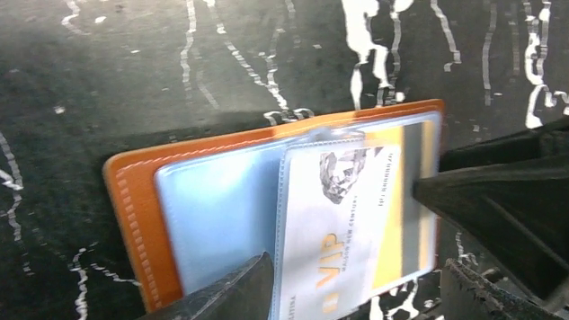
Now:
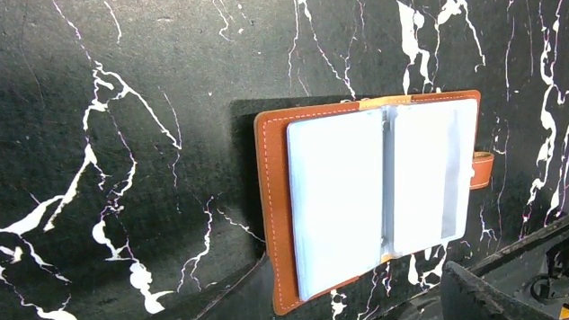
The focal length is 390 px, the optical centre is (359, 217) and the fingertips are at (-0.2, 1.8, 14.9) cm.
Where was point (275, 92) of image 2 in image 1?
[165, 105]
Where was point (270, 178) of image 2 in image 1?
[142, 238]
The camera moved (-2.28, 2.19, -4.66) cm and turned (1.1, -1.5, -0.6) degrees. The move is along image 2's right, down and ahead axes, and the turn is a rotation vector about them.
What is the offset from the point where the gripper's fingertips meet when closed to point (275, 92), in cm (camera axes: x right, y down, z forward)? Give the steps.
Match in image 1: (165, 105)
Lens distortion: small
Corrected for the turn = (165, 105) rotated by (-1.1, 1.5, 0.6) degrees = (180, 112)
Shift in x = 180 - 275 = -95 px
Pixels from centre = 180 - 359 = -179 px
Depth = (focal length * move right - pixels from centre * move ahead) / shift = (390 * (-2.28) - (-179) * (-4.66)) / (-95) = (-889.2 - 834.14) / (-95) = -1723.34 / (-95) = 18.1 cm
Right of the camera = (x - centre x) * depth / focal length = (275 - 359) * 18.1 / 390 = -3.9 cm
Down from the camera = (y - centre y) * depth / focal length = (92 - 217) * 18.1 / 390 = -5.8 cm
From the fingertips = (right, down, depth) - fingertips = (-3.9, -5.8, 18.1) - (-0.2, 1.8, 14.9) = (-3.7, -7.6, 3.2) cm
Between the fingers? no
